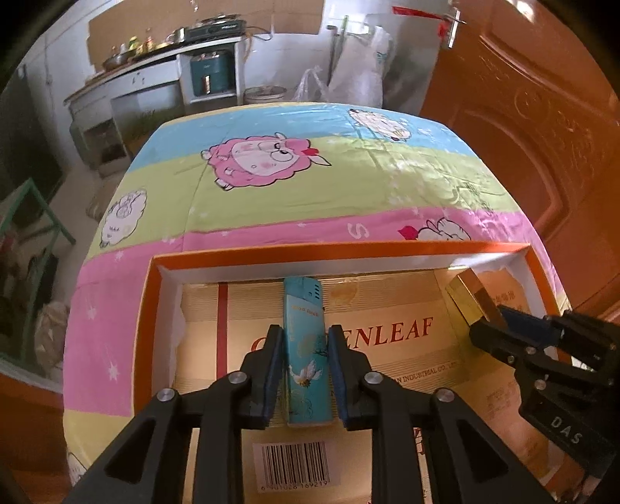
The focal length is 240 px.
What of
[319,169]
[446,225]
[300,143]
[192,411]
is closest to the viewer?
[192,411]

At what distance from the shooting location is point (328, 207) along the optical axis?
0.612 feet

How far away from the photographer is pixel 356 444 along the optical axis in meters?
0.095

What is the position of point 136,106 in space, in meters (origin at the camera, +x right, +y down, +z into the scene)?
(-1.187, -1.138, 1.018)

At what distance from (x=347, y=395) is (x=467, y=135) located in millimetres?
793

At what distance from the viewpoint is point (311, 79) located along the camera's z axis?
31.08 inches

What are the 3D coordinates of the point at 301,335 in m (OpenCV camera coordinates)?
(-0.003, 0.033, 0.117)

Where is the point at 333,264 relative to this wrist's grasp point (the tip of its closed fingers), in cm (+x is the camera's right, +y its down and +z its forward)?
(1.5, -3.8, 0.8)

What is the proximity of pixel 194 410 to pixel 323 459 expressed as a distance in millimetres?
69

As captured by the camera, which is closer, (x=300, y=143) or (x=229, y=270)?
(x=229, y=270)

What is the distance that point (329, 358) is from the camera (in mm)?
107

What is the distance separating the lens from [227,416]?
0.191 ft

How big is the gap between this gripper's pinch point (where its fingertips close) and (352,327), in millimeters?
26

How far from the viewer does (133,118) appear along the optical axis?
3.398 ft

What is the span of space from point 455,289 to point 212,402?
15.9 centimetres

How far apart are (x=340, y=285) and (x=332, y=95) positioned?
1.321 metres

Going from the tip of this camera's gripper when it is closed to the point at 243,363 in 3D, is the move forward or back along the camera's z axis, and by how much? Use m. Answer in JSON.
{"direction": "back", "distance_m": 0.041}

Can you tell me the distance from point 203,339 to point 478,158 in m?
0.457

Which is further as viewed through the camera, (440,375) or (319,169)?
(319,169)

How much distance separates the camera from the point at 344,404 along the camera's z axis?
0.070 m

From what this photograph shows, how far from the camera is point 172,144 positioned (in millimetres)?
240

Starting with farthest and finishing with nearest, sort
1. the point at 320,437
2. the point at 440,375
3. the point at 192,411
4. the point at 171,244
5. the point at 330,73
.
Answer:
the point at 330,73 > the point at 171,244 > the point at 440,375 > the point at 320,437 > the point at 192,411

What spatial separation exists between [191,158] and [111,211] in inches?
4.14

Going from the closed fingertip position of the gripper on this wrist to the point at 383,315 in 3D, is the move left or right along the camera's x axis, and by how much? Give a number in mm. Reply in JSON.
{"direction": "right", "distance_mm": 46}

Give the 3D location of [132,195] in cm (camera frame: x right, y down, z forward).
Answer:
(-18.1, -7.8, 18.8)

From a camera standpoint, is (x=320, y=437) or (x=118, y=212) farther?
(x=118, y=212)

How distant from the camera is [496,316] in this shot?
12.0 centimetres
